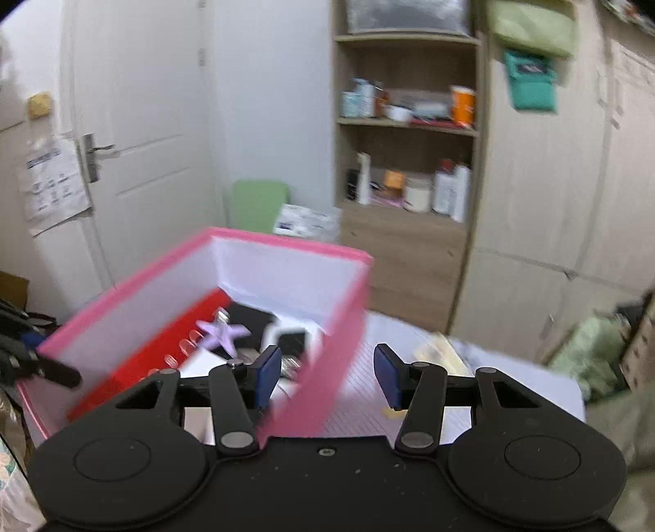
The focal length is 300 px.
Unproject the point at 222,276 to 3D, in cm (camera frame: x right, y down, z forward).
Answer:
(-13.5, -0.9, 38.9)

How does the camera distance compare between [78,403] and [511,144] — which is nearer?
[78,403]

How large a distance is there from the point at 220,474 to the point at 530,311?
1110 mm

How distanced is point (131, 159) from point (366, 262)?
1295mm

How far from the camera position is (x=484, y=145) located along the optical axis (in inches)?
28.89

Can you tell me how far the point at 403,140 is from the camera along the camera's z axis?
108.7 cm

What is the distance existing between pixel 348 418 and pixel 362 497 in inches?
9.34

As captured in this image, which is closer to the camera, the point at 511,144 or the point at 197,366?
the point at 197,366

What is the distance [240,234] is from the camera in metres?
0.35

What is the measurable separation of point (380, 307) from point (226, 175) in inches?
45.07

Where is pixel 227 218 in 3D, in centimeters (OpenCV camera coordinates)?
(-59.1, -39.5, 175.9)

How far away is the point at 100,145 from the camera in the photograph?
899mm

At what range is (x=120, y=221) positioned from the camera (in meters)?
1.11

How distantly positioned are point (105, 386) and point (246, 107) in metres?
1.53

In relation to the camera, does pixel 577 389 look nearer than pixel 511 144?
Yes

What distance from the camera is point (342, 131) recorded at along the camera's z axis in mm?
975

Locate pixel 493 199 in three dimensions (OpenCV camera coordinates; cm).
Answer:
(49.8, -24.8, 78.4)

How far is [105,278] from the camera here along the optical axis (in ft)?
3.59

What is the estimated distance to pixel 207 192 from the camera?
1566 mm

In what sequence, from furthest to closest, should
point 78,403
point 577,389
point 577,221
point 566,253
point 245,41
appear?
1. point 245,41
2. point 566,253
3. point 577,221
4. point 577,389
5. point 78,403

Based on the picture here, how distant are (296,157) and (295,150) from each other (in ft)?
0.12

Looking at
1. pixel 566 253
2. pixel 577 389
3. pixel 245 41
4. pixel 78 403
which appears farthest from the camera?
pixel 245 41

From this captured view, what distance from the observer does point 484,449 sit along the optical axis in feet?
0.17
